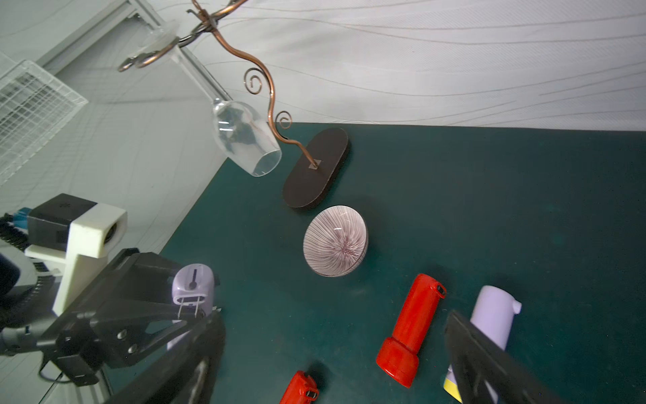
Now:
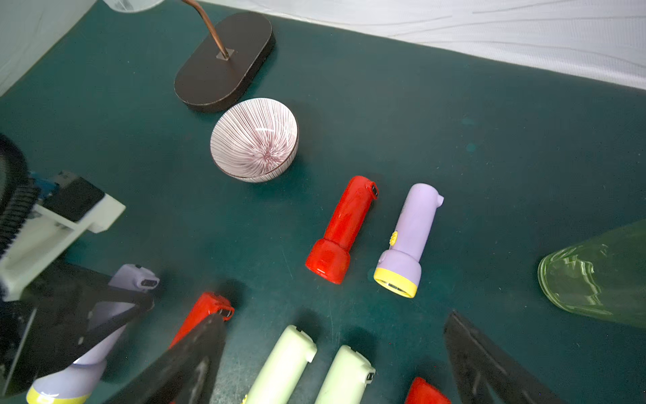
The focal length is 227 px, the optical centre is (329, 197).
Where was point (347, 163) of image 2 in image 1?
[415, 256]
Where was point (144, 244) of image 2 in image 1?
[260, 318]
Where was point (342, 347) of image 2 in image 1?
out of view
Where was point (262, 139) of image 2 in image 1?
[340, 234]
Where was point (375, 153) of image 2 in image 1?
[443, 246]
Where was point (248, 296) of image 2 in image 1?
[330, 380]
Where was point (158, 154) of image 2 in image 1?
[270, 245]
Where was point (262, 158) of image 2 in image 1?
[341, 251]
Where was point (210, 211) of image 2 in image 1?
[302, 295]
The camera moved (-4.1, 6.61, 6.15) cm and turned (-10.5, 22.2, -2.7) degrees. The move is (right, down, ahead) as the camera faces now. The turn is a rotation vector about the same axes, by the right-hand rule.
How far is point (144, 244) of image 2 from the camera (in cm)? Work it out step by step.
Same point in image 1: (260, 318)
Lens distortion: small, but non-square pixels can throw off triangulation
Depth ≈ 30.6 cm
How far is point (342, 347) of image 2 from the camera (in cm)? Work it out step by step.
Same point in image 1: out of view, so can't triangulate
Depth ≈ 22.7 cm
